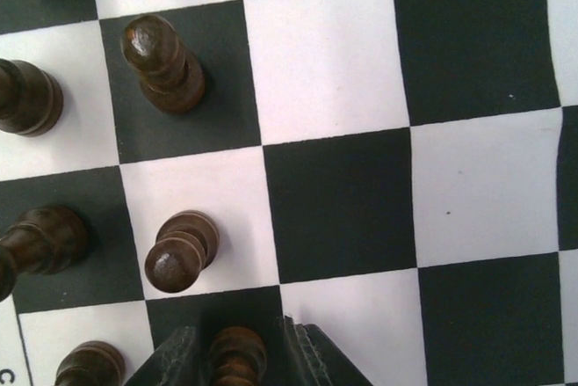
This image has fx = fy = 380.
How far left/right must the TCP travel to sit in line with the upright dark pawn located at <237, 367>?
0.1 in left
